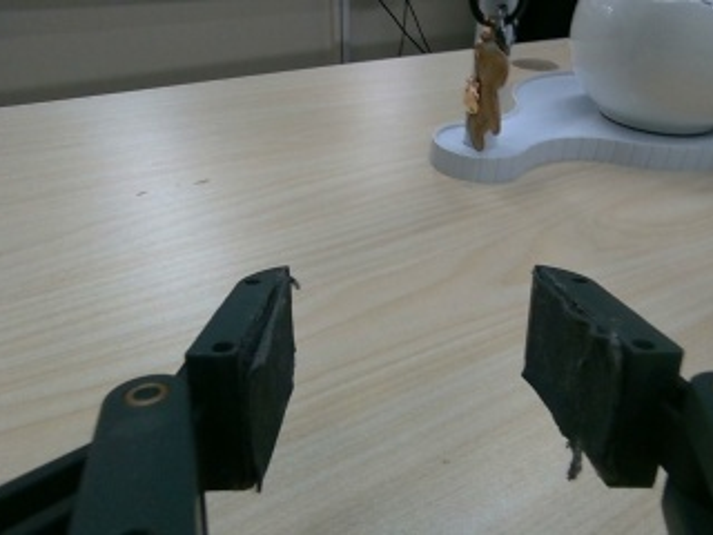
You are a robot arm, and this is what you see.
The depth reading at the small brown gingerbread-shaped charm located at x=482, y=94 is 255 mm.
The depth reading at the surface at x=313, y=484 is 128 mm.
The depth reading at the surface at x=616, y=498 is 126 mm.
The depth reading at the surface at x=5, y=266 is 205 mm.
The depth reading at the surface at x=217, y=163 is 288 mm.
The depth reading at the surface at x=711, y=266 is 209 mm.
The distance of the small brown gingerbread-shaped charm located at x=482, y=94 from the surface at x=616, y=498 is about 200 mm.
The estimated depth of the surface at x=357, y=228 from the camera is 232 mm.
